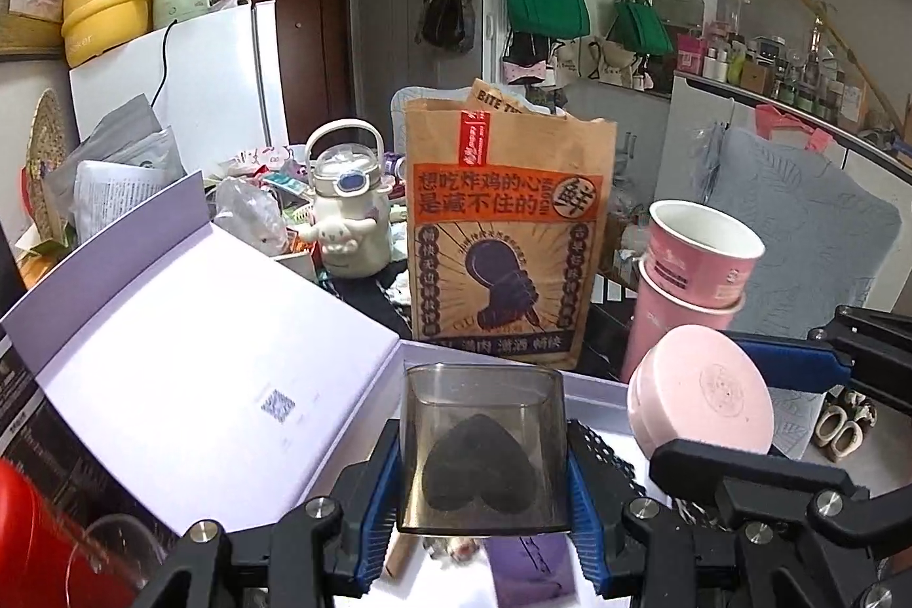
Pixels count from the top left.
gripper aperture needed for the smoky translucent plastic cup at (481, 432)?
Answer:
Roughly 41 mm.
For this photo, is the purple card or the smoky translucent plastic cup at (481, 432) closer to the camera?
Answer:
It looks like the smoky translucent plastic cup is nearer.
